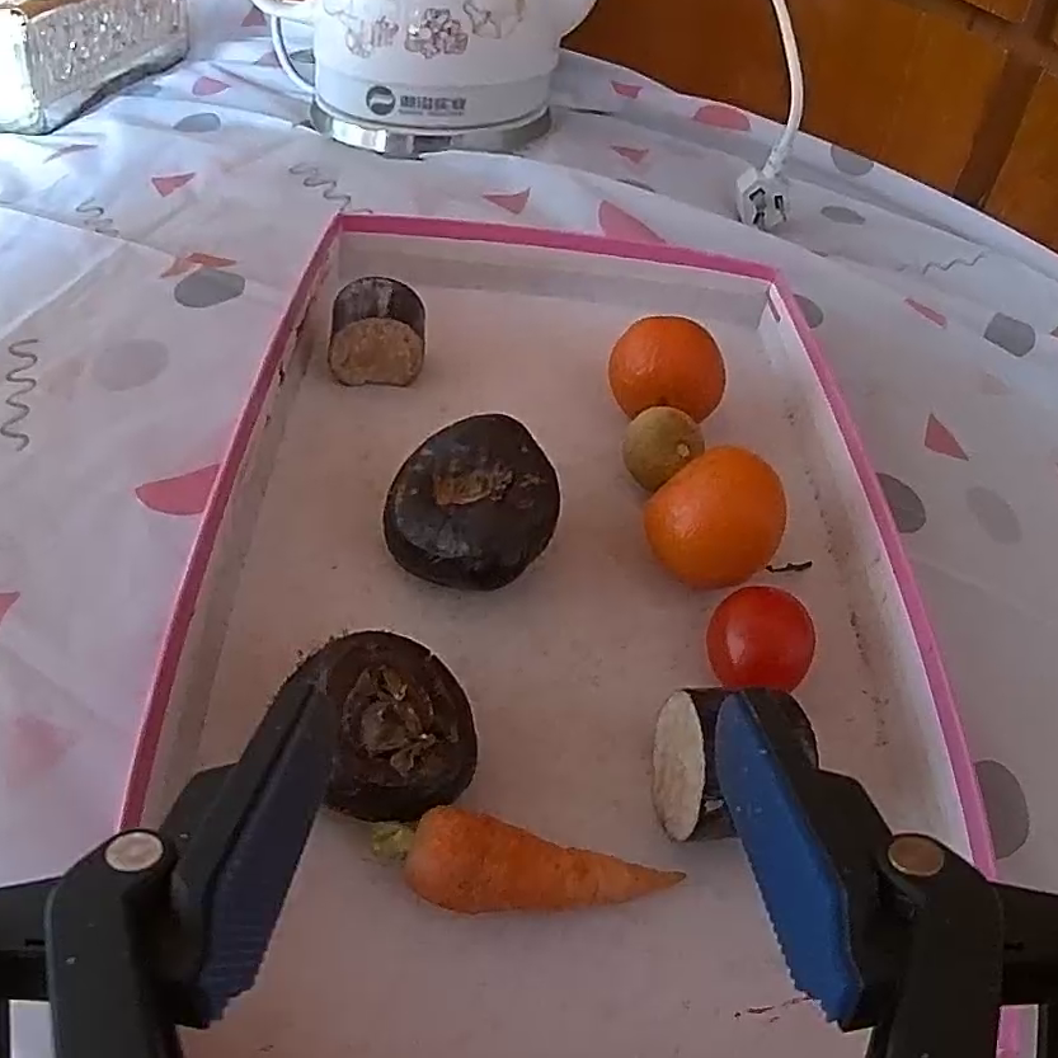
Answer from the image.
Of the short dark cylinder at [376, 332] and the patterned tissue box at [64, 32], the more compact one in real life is the short dark cylinder.
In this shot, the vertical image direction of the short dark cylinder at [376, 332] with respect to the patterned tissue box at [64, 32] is down.
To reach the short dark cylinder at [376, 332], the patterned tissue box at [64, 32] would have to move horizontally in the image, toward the right.
